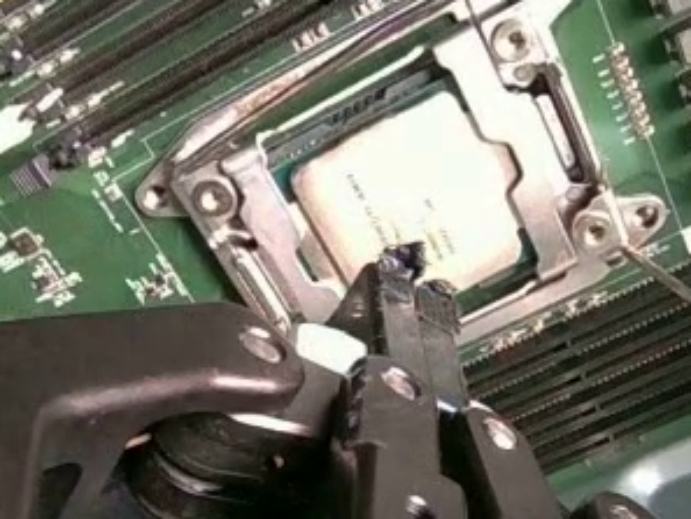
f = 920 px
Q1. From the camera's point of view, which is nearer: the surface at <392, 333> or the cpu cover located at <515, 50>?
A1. The surface at <392, 333>.

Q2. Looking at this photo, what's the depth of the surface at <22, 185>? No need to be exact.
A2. Approx. 0.18 m.

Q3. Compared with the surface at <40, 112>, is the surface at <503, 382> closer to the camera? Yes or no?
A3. No.

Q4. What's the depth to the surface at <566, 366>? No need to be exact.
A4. Approx. 0.22 m.

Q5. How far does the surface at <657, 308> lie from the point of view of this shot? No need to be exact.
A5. Approx. 0.22 m.

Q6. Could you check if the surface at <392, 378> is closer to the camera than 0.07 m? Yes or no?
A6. No.

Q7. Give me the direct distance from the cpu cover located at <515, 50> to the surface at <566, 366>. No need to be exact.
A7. Approx. 0.08 m.

